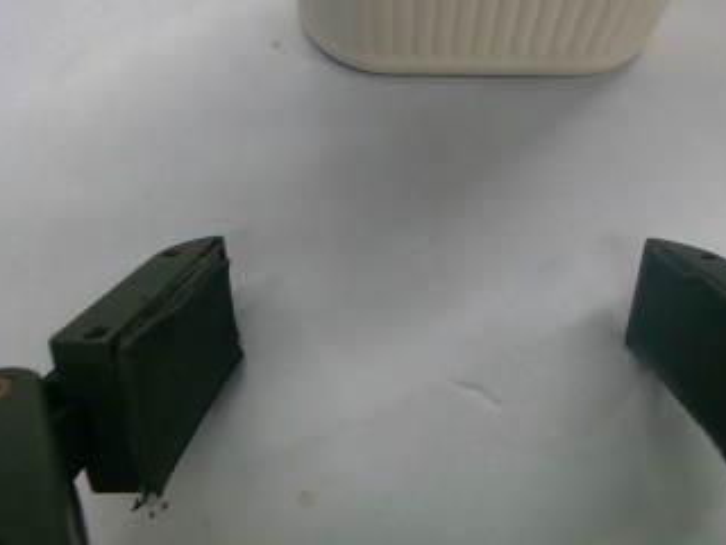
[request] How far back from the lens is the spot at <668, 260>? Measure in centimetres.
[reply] 8 cm.
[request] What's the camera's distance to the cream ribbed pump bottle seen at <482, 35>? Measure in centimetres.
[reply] 12 cm.
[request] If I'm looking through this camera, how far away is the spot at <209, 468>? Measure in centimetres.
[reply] 9 cm.
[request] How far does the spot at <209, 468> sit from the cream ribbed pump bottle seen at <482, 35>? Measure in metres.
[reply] 0.11 m.
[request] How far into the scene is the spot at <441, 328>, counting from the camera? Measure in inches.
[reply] 4 in.
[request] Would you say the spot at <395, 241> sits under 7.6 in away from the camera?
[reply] Yes.
